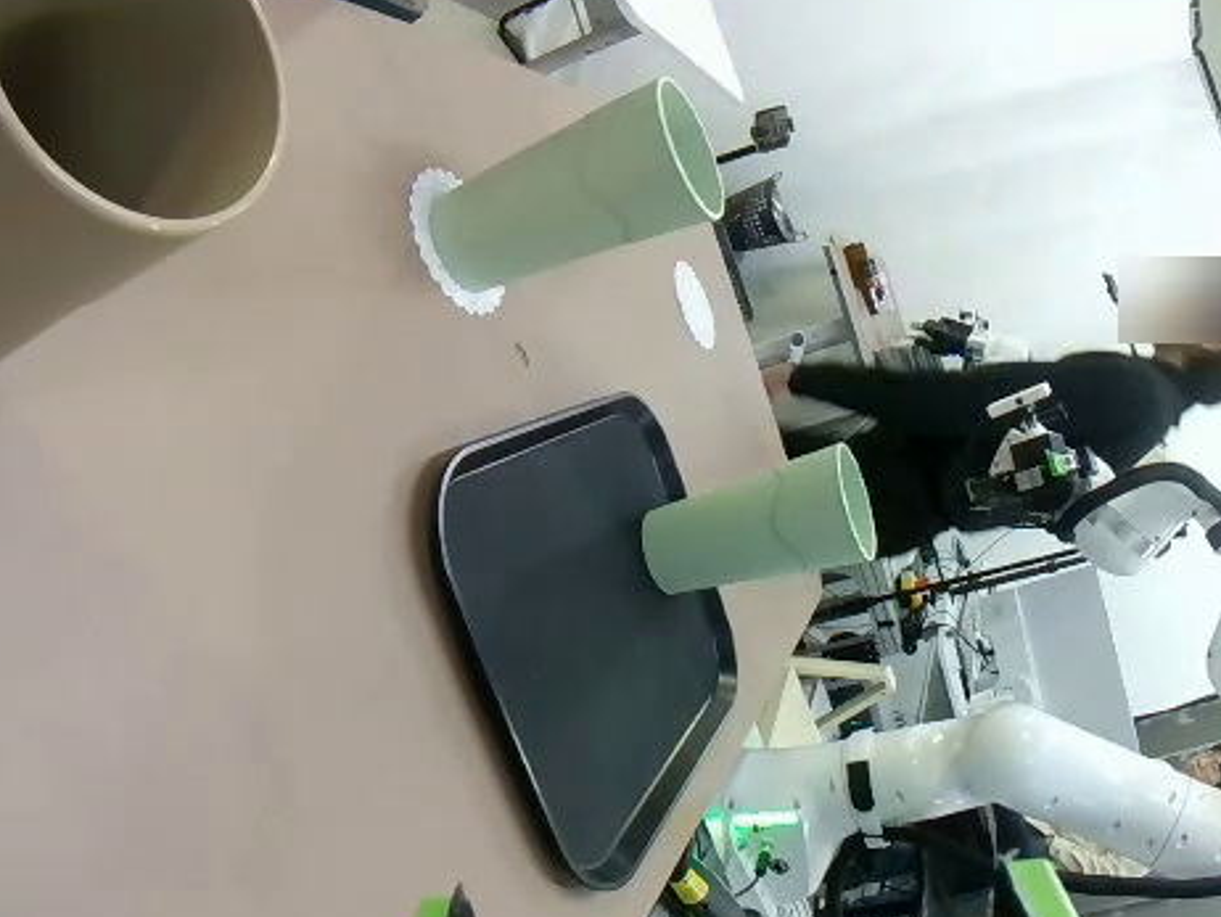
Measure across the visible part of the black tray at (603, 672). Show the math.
Physical span: about 26.2 cm
Edge pixels: (526, 426), (659, 824)
Apparent span = sqrt((659 - 526)^2 + (824 - 426)^2) = 420 px
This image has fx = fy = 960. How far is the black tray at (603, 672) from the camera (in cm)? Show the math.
Distance = focal length * physical span / apparent span = 960 * 26.2 / 420 = 59.9 cm
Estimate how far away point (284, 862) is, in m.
0.32
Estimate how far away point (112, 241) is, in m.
0.14
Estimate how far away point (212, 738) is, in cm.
30.5
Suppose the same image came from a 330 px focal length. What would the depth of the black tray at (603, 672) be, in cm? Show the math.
Distance = focal length * physical span / apparent span = 330 * 26.2 / 420 = 20.6 cm
